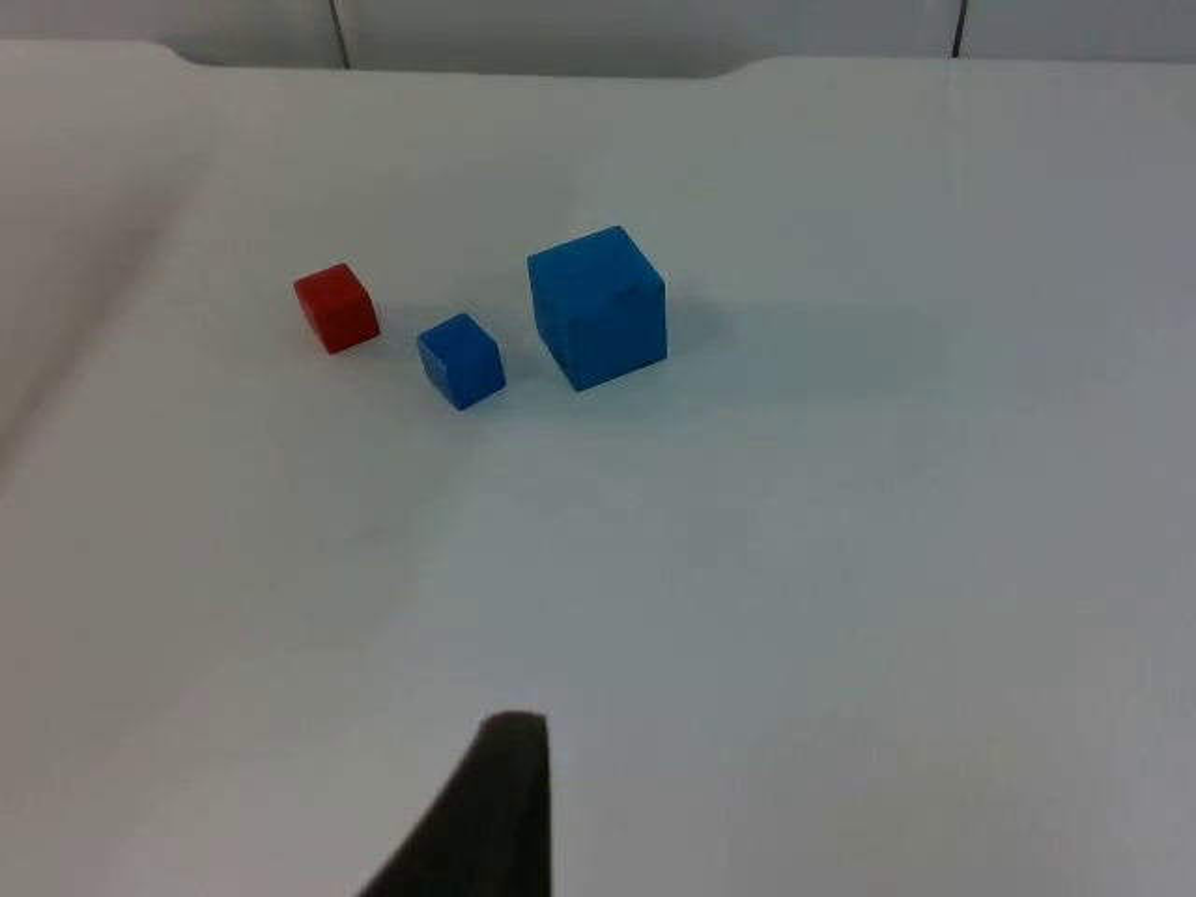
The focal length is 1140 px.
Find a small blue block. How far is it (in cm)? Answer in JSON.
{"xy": [462, 361], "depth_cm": 52.7}
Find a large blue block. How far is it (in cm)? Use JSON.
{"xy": [595, 309], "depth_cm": 51.3}
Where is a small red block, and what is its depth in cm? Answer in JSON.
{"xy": [339, 309], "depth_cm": 55.9}
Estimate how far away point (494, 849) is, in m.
0.087
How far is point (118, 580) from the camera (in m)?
0.491
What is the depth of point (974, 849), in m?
0.390
